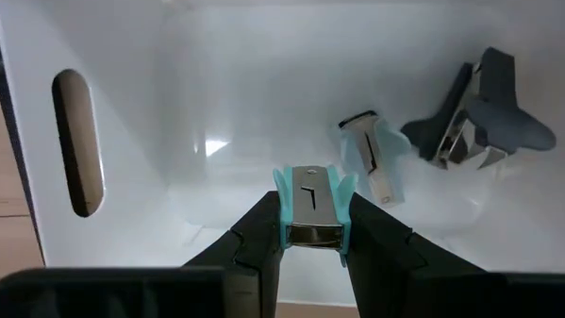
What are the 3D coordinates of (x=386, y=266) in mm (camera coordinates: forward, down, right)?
(66, 23, 22)

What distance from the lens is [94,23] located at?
0.121 metres

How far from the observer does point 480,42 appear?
154 millimetres

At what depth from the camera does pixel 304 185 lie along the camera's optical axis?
0.345ft

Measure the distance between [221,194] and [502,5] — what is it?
0.176 metres

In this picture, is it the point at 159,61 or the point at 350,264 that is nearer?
the point at 350,264

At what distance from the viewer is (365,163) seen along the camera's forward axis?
163mm

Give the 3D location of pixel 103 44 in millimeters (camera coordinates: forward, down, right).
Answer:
(127, -48, -75)

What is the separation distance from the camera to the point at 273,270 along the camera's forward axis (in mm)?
81

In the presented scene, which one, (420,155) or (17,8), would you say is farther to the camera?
(420,155)

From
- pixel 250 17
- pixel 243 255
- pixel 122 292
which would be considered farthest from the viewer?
pixel 250 17

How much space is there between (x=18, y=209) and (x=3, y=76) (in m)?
0.092

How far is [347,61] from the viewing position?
0.162 m

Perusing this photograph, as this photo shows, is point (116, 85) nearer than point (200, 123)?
Yes

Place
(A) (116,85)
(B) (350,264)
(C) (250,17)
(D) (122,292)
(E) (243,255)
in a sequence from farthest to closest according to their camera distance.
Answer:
(C) (250,17)
(A) (116,85)
(B) (350,264)
(E) (243,255)
(D) (122,292)

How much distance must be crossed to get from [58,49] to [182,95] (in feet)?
0.229

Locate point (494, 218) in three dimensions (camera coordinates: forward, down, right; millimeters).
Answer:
(167, 33, 117)

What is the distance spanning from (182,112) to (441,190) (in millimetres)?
155

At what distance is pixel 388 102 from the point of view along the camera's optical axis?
0.541 feet

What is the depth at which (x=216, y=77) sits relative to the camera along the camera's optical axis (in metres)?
0.170

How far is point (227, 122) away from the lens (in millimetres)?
175

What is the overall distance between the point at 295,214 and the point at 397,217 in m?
0.108

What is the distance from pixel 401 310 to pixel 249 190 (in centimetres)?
13.0
